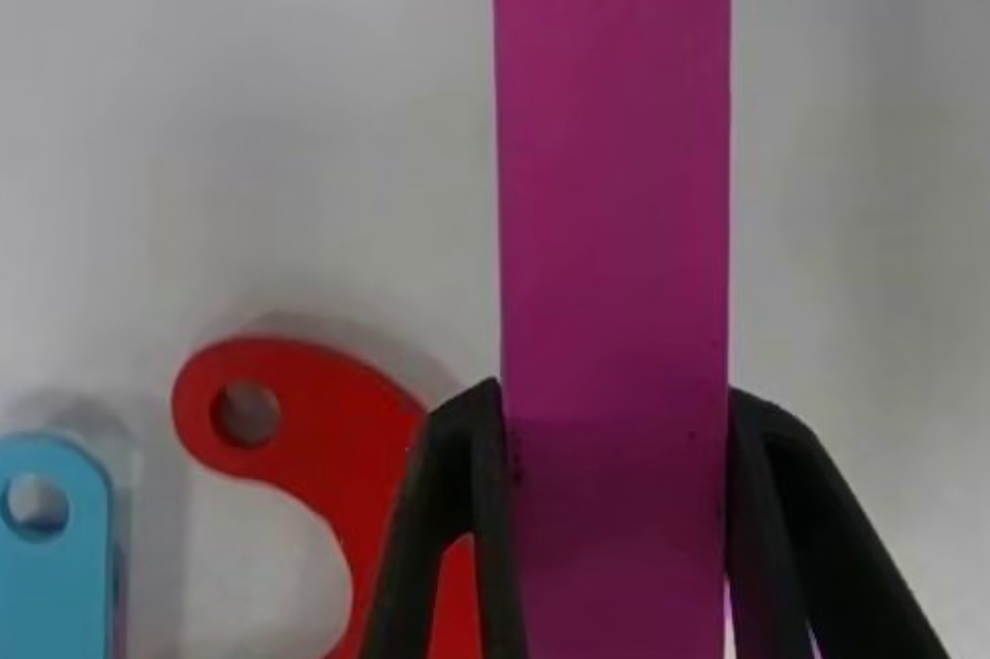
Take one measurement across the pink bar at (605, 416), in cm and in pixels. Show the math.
True size ≈ 2.0 cm
Edges: (507, 416), (726, 416)
Size in pixels = 726 - 507 = 219 px
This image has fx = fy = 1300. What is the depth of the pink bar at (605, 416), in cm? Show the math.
Depth = focal length × true size / size in pixels = 1300 × 2.0 / 219 = 11.9 cm
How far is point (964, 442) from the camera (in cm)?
18.3
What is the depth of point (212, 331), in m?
0.181
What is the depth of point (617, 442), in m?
0.119
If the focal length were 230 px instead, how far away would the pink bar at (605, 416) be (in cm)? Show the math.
Depth = focal length × true size / size in pixels = 230 × 2.0 / 219 = 2.1 cm
